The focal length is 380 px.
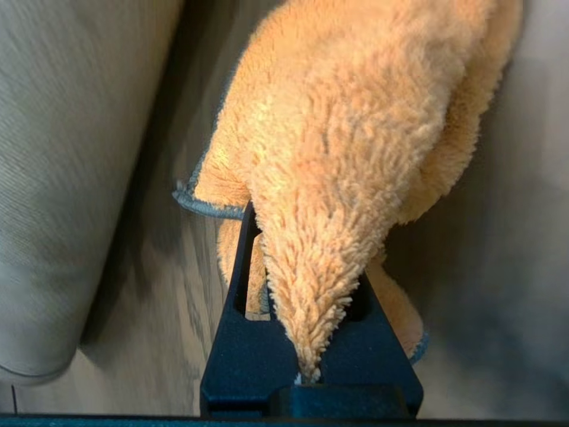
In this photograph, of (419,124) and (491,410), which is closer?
(419,124)

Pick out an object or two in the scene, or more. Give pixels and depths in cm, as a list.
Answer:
- floor (163, 285): 28.6 cm
- cloth (352, 118): 8.5 cm

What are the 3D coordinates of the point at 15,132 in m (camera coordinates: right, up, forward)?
(-0.118, 0.035, 0.155)

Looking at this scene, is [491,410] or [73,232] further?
[73,232]

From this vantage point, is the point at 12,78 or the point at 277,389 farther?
the point at 12,78

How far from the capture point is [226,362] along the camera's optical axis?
0.235ft

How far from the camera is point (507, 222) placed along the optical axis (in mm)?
137

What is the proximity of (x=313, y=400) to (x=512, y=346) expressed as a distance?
12.3 cm

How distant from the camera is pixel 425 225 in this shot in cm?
15.5

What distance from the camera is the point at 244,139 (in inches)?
4.11

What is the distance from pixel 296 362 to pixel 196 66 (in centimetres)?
16.0

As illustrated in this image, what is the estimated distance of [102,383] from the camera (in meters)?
0.468

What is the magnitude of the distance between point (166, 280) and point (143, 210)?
0.186 ft

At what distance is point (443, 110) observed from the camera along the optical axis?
91mm

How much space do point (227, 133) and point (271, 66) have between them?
24 millimetres

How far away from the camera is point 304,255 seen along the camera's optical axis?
7.8 cm

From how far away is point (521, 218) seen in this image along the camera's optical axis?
133 millimetres

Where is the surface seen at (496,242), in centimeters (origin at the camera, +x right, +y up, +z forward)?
(7.7, -1.1, 14.1)
